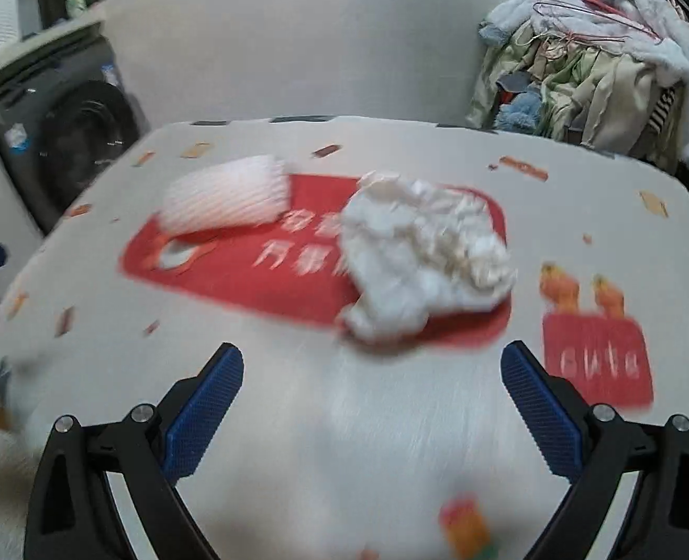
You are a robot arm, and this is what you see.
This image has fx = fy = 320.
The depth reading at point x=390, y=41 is 82 cm.
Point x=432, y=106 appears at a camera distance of 99 cm.
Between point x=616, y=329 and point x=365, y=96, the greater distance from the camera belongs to point x=365, y=96.
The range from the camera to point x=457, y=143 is 36 cm.
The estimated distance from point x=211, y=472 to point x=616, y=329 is 29 cm.
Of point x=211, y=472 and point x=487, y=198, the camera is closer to point x=211, y=472.
